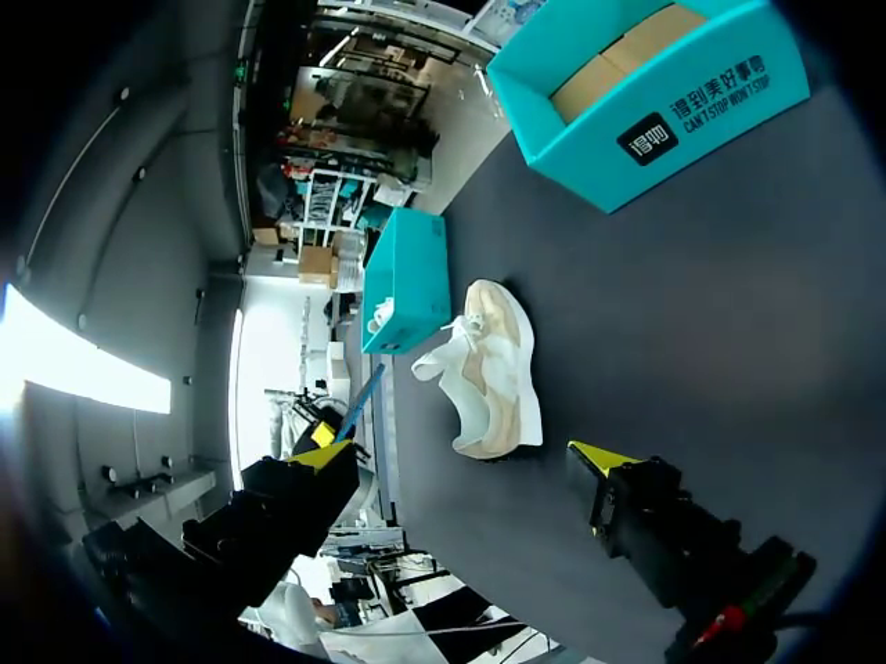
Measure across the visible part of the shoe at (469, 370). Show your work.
Actual size ≈ 16.4 cm
Edges: (416, 375), (529, 366)
Apparent size = √((529 - 416)² + (375 - 366)²) = 113 px
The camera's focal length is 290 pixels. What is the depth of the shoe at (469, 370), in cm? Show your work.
Distance = focal length × actual size / apparent size = 290 × 16.4 / 113 = 42.1 cm
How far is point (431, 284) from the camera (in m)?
0.66
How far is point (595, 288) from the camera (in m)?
0.33
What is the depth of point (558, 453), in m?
0.36
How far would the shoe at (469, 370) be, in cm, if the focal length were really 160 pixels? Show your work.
Distance = focal length × actual size / apparent size = 160 × 16.4 / 113 = 23.2 cm
